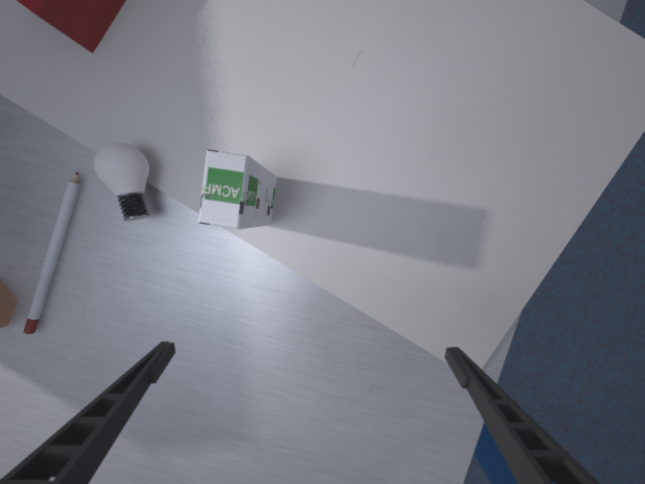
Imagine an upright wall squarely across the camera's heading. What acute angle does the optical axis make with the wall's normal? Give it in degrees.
around 85°
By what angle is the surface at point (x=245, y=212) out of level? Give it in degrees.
around 89°
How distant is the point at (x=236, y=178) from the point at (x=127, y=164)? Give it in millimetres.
around 104 mm
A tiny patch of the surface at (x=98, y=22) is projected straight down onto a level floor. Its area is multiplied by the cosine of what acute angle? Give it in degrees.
around 90°
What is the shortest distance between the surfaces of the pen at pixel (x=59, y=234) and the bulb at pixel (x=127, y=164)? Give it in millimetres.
around 31 mm
